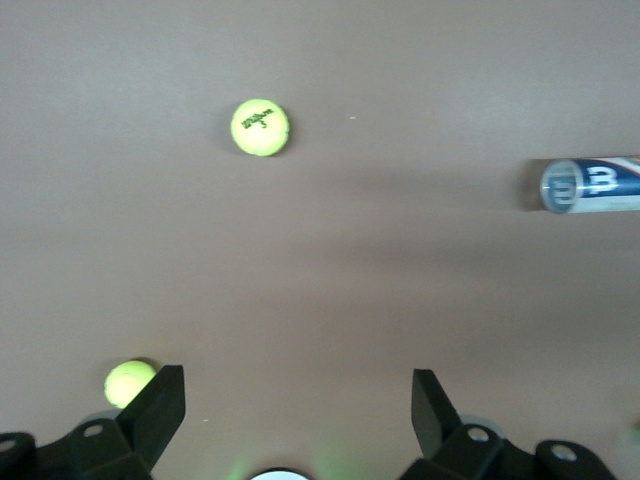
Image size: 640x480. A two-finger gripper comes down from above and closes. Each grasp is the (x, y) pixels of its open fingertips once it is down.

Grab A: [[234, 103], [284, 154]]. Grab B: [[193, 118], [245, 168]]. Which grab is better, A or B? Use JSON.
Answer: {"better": "A", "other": "misses"}

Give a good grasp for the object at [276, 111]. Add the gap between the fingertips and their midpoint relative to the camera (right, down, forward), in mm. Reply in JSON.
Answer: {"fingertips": [[256, 163], [265, 92]], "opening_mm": 87, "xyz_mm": [-78, -145, 485]}

